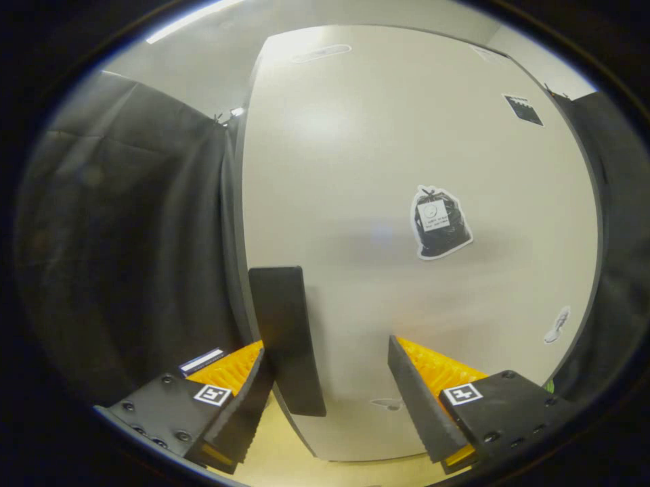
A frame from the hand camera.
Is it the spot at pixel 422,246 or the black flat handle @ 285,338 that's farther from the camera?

The spot at pixel 422,246

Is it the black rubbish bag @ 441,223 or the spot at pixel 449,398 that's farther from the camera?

The black rubbish bag @ 441,223

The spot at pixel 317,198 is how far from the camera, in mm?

About 159 millimetres

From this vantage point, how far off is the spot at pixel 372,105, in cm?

About 15.3 centimetres

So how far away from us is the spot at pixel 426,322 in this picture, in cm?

About 14.1 centimetres

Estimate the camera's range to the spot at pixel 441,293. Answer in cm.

About 14.0 centimetres

